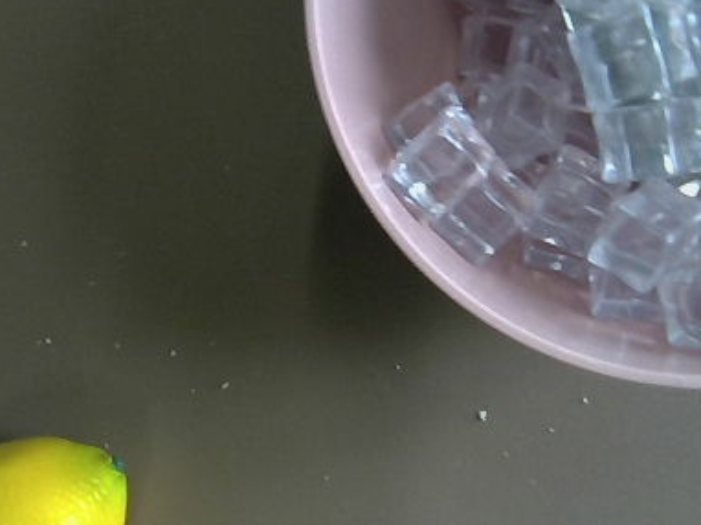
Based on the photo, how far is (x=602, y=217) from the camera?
9.58 inches

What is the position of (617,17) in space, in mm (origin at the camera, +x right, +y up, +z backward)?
(71, 65, -231)

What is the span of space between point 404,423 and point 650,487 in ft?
0.306

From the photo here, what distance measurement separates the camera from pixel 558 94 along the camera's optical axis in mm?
257

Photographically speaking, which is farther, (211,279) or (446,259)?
(211,279)

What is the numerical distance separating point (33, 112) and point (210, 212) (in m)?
0.082

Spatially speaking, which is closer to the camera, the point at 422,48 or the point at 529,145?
the point at 529,145

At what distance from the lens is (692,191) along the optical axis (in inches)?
9.15

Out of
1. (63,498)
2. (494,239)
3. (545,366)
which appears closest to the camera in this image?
(494,239)

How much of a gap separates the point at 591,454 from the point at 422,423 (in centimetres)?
6.3

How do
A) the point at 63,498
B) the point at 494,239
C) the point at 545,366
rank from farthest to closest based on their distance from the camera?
the point at 545,366
the point at 63,498
the point at 494,239

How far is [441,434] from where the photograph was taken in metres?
0.321

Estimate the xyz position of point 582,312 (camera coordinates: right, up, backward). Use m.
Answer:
(0.072, -0.016, -0.265)

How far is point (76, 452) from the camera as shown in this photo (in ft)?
0.996

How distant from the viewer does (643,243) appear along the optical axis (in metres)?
0.236

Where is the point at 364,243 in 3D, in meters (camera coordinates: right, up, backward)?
(0.005, 0.007, -0.323)

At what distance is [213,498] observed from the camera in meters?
0.331

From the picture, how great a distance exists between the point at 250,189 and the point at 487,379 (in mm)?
116

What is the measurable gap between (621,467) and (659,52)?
15.8 cm

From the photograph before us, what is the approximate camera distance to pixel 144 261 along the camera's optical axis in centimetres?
33.3

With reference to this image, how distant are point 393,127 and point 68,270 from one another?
0.152m

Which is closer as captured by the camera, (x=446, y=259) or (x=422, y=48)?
(x=446, y=259)

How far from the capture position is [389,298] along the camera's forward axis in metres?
0.322
